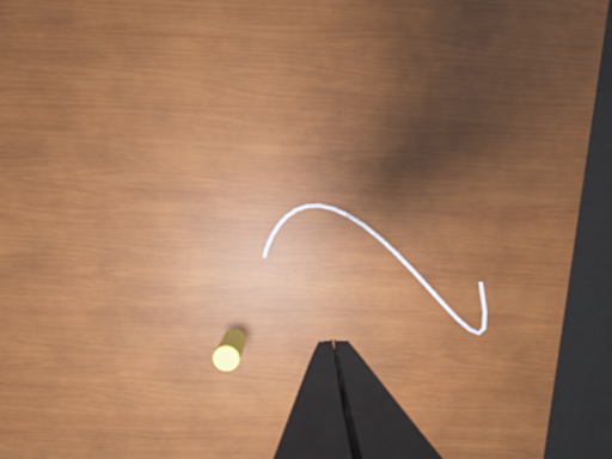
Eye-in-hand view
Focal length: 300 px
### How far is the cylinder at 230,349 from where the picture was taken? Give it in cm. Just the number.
27.0

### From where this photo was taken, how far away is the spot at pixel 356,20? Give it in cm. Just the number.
27.7

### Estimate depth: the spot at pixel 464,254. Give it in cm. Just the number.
30.3

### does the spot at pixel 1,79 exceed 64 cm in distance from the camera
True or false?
False.

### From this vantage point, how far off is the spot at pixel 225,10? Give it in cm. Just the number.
27.4

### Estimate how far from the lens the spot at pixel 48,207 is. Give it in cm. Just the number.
29.1

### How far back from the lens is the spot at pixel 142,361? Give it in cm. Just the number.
30.9

